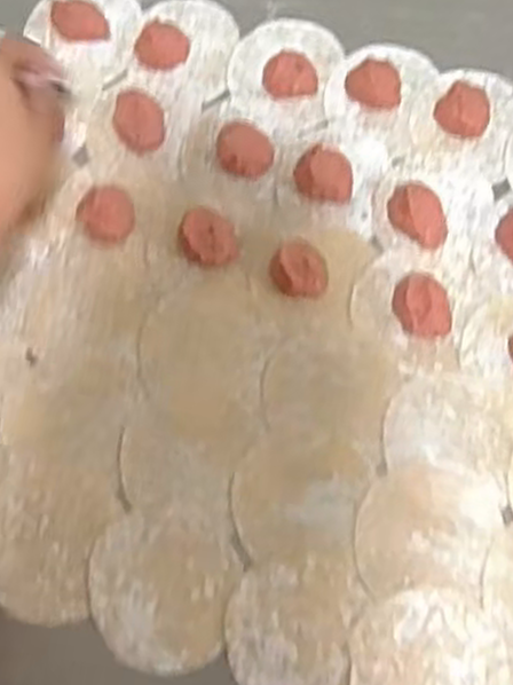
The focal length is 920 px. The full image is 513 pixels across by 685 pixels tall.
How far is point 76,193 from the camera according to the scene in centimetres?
56.9

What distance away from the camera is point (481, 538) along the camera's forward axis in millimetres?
522

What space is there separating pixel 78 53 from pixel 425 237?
25.9 cm

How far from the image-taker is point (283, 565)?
0.513 m

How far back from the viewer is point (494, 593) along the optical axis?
515 millimetres

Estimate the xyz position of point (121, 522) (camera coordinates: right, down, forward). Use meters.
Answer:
(-0.074, 0.098, 0.514)

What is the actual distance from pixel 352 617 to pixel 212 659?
0.253ft

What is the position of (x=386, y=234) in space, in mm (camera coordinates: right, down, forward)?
(81, -68, 572)

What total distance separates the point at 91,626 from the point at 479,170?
358mm

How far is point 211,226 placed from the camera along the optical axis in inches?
21.53

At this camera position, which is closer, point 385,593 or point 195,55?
point 385,593

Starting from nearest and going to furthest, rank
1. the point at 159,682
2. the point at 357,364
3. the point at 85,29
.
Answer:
the point at 159,682 → the point at 357,364 → the point at 85,29

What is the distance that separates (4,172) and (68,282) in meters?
0.128

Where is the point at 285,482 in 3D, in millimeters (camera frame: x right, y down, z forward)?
(16, 77, 525)

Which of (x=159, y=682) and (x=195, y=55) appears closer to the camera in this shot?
(x=159, y=682)

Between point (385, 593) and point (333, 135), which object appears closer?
point (385, 593)

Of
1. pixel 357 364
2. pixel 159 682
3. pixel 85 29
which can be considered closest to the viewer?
pixel 159 682

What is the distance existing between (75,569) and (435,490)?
0.666ft

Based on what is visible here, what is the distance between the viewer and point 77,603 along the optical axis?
1.641ft

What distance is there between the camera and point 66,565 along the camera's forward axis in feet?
1.660

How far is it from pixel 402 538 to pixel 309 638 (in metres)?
0.073

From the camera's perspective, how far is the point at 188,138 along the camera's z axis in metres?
0.583

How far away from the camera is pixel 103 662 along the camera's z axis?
493 millimetres
